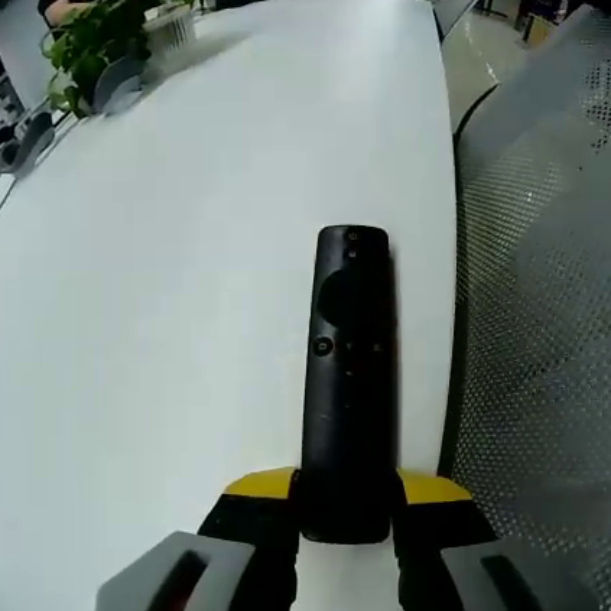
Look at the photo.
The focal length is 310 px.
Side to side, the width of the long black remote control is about 3.5 centimetres.
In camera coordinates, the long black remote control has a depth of 10.2 centimetres.
